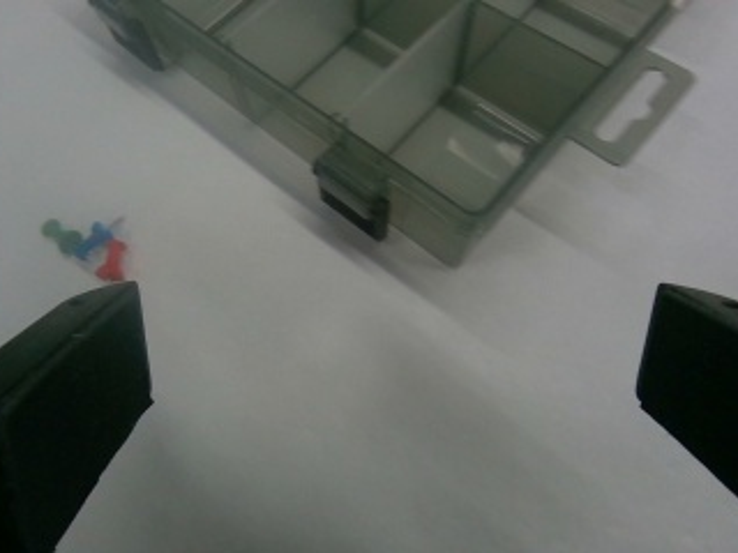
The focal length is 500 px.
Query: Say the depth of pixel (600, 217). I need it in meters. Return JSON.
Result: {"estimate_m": 0.18}
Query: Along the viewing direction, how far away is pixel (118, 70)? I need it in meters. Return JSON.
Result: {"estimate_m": 0.20}
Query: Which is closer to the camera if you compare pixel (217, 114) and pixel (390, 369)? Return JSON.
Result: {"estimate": "pixel (390, 369)"}
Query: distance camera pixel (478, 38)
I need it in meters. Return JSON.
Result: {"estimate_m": 0.17}
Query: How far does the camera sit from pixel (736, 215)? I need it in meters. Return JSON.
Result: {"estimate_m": 0.18}
